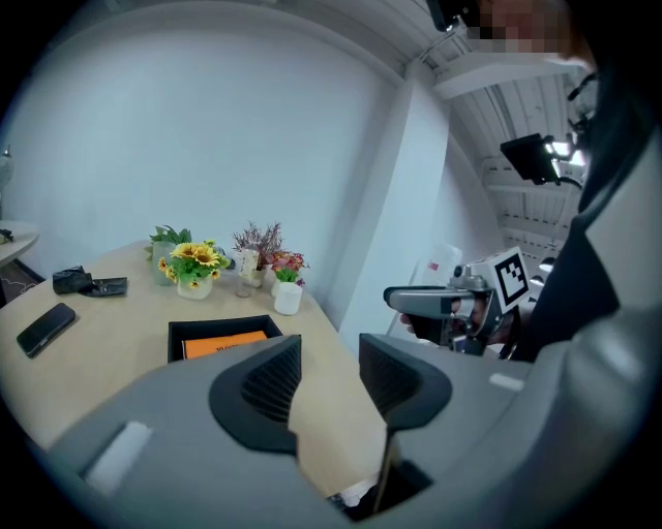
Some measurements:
From the lens, the spot at (407,252) is about 111.9 centimetres away.
The depth of the spot at (312,217) is 104.0 centimetres.
The spot at (426,387) is at a depth of 4.1 centimetres.
The direct distance between the spot at (407,252) and the spot at (426,387) works out to 121.5 centimetres.
